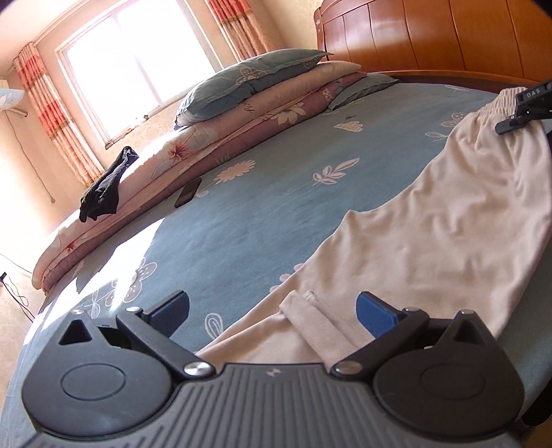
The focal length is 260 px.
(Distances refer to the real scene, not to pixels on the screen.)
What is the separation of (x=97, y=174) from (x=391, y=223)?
254.9 centimetres

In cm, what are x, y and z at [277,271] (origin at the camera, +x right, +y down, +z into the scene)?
(0.6, 5.6, 37.5)

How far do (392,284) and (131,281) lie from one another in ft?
1.811

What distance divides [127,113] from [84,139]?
511 millimetres

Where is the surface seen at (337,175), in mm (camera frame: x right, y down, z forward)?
(134, -119, 513)

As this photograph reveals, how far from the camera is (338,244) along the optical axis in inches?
13.32

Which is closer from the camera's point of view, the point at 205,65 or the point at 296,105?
the point at 296,105

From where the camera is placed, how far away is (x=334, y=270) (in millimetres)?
313

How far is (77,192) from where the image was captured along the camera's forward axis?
202.7cm

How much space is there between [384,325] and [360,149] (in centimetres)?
54.2

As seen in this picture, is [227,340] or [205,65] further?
[205,65]

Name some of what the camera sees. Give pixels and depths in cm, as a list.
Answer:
- cream trousers (438, 227): 28.1 cm
- blue flowered bedsheet (262, 213): 52.5 cm

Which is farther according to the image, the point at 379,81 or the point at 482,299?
the point at 379,81

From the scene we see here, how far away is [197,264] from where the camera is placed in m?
0.473

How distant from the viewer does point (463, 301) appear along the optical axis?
0.192 meters

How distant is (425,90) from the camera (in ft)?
2.431

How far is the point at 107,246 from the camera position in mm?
841

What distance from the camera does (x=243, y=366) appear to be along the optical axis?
61 millimetres
